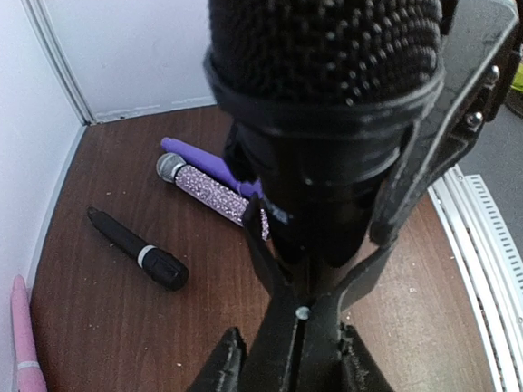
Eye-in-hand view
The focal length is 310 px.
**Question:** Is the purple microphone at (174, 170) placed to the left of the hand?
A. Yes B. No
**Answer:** A

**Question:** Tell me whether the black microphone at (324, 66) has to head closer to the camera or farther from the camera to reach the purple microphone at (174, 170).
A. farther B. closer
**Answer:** A

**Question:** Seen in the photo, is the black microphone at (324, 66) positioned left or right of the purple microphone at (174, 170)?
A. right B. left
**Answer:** A

